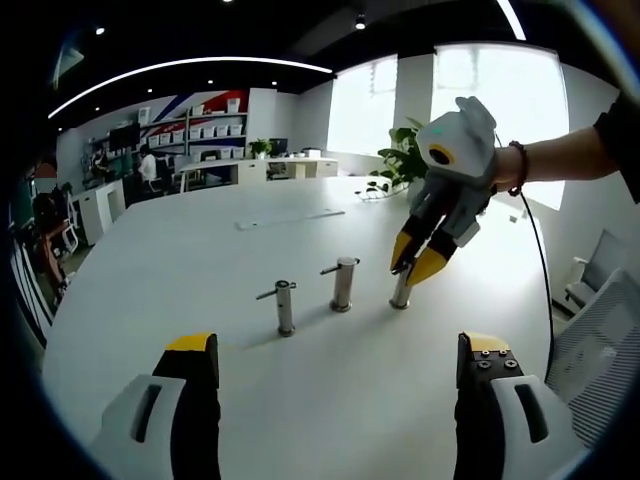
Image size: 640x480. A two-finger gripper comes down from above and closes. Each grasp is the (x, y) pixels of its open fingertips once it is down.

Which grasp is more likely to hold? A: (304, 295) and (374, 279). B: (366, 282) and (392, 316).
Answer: A

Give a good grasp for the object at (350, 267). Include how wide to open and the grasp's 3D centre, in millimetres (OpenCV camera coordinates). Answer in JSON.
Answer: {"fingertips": [[318, 276], [369, 293]], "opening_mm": 63, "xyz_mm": [12, 46, 234]}

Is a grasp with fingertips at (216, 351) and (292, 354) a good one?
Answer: No

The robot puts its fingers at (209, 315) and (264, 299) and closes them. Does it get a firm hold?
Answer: No

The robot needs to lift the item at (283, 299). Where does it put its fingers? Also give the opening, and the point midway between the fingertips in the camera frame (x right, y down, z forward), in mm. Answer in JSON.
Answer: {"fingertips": [[262, 332], [300, 293]], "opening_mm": 64, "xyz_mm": [-47, 64, 189]}

